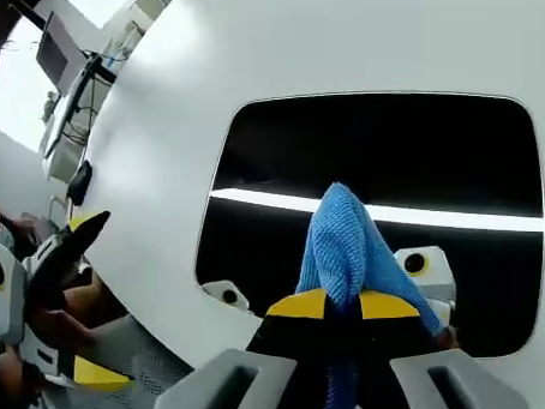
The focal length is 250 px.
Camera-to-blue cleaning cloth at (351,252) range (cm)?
About 9.7 cm.
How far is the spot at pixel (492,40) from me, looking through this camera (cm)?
About 10.9 cm.
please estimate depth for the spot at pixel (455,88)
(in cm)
About 12.2 cm.
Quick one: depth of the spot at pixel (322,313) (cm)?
About 8.4 cm.
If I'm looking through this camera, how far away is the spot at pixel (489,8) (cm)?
About 11.1 cm.
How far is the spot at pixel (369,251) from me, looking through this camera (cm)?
About 10.1 cm.
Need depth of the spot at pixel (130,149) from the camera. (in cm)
About 32.3 cm.
